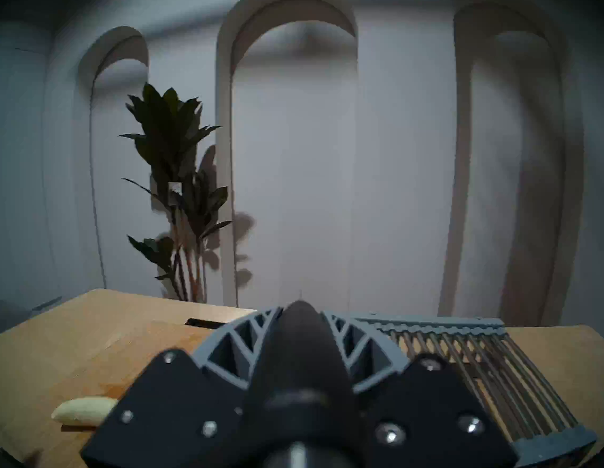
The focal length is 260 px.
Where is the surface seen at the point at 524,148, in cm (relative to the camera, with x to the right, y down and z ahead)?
(130.3, -50.8, 131.9)

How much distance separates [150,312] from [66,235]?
2081 mm

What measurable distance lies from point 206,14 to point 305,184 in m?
1.193

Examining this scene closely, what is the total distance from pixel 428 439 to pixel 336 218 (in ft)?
5.142

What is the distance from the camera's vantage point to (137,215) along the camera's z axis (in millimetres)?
1870

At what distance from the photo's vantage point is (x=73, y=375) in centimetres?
28.5

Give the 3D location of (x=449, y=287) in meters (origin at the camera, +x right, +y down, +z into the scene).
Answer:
(0.916, 0.334, 1.534)

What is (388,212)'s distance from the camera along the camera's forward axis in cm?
136.0

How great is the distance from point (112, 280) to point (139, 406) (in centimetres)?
257.4

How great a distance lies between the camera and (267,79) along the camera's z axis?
1.533 m

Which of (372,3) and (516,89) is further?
(516,89)

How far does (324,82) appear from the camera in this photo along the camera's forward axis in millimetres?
1475

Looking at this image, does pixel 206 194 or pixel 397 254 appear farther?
pixel 206 194

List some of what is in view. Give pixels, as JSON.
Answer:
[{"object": "dark handle", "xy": [300, 342]}]

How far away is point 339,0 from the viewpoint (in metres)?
1.271

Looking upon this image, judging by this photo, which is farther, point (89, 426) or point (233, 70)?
point (233, 70)

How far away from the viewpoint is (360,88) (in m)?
1.279

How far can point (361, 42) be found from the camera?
1.234 metres
